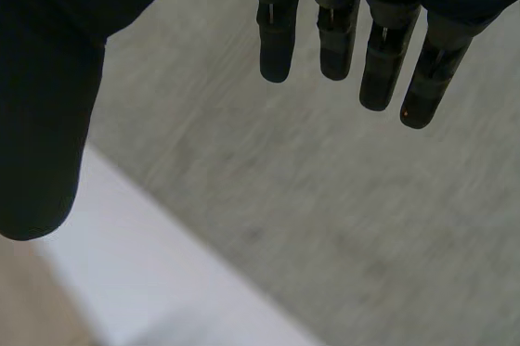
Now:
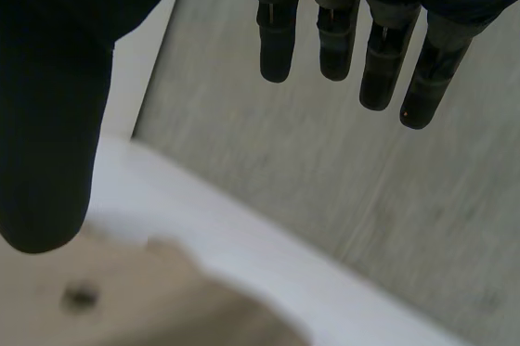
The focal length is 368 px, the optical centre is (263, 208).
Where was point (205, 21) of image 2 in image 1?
out of view
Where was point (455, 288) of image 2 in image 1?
[231, 221]
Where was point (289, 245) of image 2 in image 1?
[94, 165]
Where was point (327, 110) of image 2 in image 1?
[151, 40]
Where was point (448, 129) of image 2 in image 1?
[249, 84]
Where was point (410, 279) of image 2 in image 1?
[198, 211]
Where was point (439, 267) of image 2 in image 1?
[222, 203]
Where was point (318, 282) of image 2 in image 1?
[108, 201]
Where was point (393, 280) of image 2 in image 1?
[184, 210]
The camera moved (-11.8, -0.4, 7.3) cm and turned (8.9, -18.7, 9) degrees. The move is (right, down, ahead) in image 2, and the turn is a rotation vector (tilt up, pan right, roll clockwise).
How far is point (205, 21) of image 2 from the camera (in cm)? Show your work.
Match in image 1: out of view, so can't triangulate
Depth by eye ≈ 75.7 cm
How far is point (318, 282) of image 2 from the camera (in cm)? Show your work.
Match in image 1: (108, 201)
Lens distortion: small
With the camera's turn undone = (108, 201) rotated by (-8.9, 18.7, -9) degrees = (240, 271)
Disparity in x = 240 - 318 = -78 px
Pixels from centre = 240 - 263 = -23 px
Depth = (focal length · move right - pixels from centre · move ahead) / disparity = (368 · (-11.8) - (-23) · 7.3) / (-78) = (-4342.4 - (-167.9)) / (-78) = -4174.5 / (-78) = 53.5 cm
